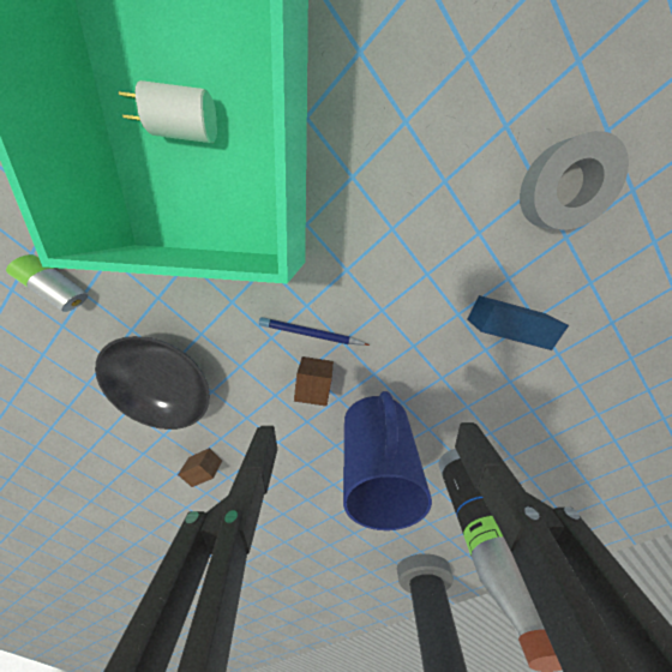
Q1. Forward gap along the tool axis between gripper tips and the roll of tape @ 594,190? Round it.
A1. 12 cm.

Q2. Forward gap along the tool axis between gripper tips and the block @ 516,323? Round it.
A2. 10 cm.

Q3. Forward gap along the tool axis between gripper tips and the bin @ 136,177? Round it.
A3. 14 cm.

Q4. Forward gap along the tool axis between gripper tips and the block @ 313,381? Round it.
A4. 10 cm.

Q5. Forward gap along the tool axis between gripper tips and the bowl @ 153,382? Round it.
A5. 14 cm.

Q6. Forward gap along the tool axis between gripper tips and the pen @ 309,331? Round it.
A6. 13 cm.

